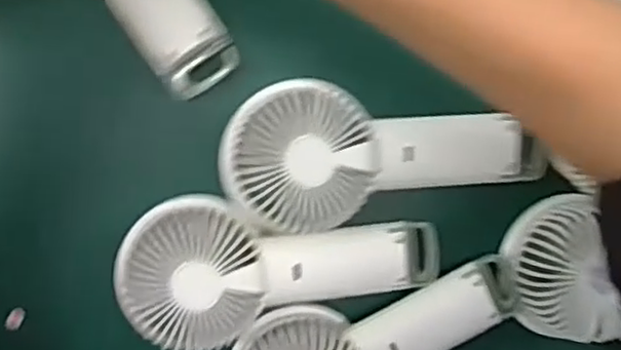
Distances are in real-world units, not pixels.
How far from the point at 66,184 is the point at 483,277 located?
0.27m

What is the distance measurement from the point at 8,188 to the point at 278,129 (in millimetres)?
178

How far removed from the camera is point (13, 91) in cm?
43.1

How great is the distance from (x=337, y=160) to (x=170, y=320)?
0.421 ft

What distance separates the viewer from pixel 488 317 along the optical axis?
41.3 centimetres

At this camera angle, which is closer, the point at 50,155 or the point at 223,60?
the point at 223,60

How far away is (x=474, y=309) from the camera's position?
412mm

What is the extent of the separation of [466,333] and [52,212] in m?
0.27

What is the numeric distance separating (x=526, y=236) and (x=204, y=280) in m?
0.20

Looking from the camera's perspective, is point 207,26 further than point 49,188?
No

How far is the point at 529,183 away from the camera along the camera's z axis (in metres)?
0.43

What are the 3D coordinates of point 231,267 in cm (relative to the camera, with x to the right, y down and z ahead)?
(-4.4, 5.2, 38.5)

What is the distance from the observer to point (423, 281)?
420 millimetres

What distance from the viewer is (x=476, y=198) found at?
1.429 ft

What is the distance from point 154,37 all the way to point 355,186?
137mm

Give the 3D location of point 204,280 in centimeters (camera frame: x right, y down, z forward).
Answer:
(-5.8, 5.8, 37.9)

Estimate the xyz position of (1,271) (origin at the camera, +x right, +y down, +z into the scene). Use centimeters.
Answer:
(-18.6, 5.8, 41.1)

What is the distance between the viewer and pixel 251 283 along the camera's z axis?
390 millimetres

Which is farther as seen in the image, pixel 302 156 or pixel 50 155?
pixel 50 155

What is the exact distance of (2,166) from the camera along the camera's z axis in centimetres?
42.6

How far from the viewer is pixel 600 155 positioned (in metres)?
0.30
